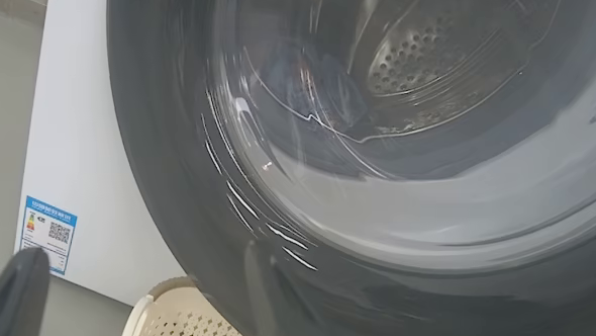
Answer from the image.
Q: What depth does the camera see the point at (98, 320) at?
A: approximately 566 mm
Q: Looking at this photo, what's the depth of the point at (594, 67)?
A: approximately 454 mm
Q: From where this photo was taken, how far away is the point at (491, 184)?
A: approximately 502 mm
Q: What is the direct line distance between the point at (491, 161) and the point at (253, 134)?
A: approximately 211 mm
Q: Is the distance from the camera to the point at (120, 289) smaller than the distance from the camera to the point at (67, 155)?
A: no
